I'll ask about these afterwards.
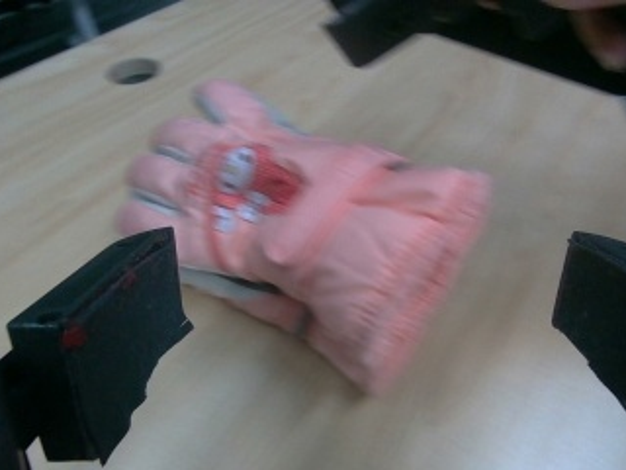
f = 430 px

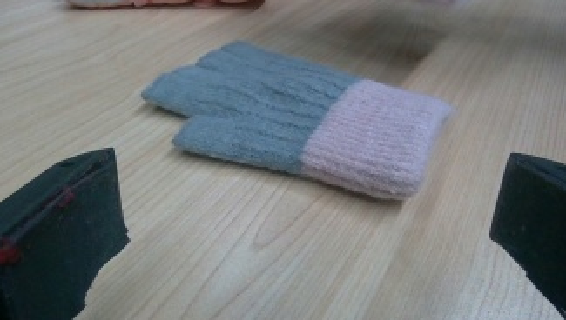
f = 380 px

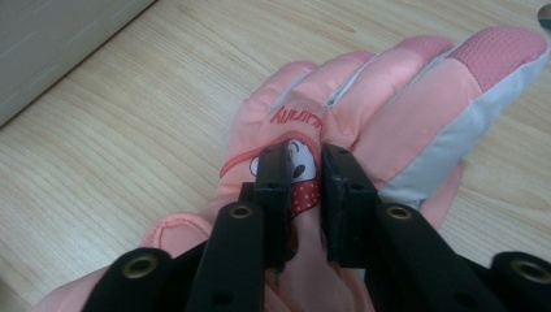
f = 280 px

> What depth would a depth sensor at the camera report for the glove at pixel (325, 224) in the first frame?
Somewhere near 180mm.
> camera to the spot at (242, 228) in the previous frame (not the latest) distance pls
I'd say 157mm.
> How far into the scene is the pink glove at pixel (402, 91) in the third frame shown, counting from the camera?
100mm from the camera.
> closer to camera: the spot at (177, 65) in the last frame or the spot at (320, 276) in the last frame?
The spot at (320, 276) in the last frame sits closer.
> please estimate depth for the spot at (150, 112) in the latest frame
Close to 201mm.
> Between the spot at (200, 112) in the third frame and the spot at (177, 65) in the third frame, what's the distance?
Looks like 48mm.
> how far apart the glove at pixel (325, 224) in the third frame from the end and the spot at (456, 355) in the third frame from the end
I'd say 118mm.
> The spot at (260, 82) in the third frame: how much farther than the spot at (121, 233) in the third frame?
by 41mm
